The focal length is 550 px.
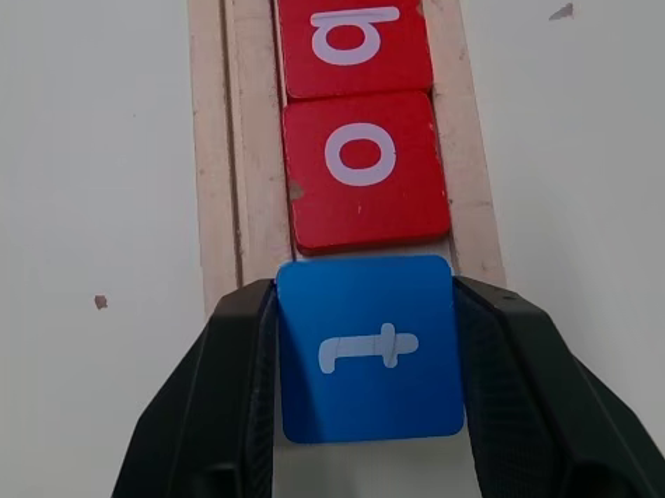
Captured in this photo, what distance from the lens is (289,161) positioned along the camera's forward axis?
0.113m

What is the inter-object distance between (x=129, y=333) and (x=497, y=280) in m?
0.080

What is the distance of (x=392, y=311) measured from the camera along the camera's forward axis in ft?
0.312

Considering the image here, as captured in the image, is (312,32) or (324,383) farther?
(312,32)

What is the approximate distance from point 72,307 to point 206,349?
0.061m

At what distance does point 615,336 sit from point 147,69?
0.121 metres

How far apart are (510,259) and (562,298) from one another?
0.045 feet

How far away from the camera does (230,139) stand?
0.121m

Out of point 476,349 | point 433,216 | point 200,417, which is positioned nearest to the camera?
point 200,417

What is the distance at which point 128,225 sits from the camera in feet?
0.399

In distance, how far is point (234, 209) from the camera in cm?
11.9

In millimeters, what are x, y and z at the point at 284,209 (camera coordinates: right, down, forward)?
(-10, -9, 118)

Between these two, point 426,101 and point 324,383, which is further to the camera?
point 426,101

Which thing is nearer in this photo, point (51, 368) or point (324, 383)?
point (324, 383)

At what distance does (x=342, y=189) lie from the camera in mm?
113

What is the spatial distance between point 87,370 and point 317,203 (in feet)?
0.202

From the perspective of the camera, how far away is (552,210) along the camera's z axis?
12.5cm

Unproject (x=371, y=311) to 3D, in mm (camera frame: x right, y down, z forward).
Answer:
(7, 11, 95)

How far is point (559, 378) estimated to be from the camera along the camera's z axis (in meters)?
0.068

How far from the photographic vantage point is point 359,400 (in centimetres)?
9.3

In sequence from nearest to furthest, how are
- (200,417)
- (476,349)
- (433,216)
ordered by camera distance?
(200,417) → (476,349) → (433,216)

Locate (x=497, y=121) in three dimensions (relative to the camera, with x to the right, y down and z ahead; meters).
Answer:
(0.038, -0.029, 0.127)
